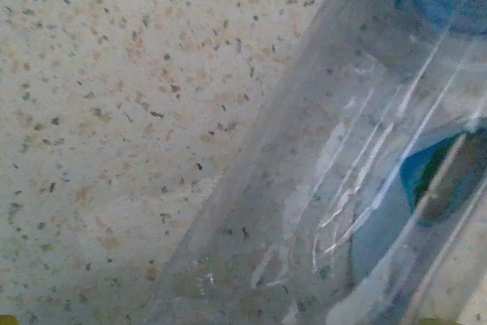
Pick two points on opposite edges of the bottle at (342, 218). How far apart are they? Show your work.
True span ≈ 7.7 cm
Edges: (238, 156), (469, 294)
Span in the image = √((469 - 238)² + (294 - 156)²) = 269 px
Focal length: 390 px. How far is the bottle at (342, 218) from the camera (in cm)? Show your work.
Depth = focal length × true span / span in the image = 390 × 7.7 / 269 = 11.2 cm
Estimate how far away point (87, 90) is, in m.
0.124
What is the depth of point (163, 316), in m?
0.117
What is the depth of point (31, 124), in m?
0.125
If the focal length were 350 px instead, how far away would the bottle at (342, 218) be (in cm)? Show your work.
Depth = focal length × true span / span in the image = 350 × 7.7 / 269 = 10.0 cm
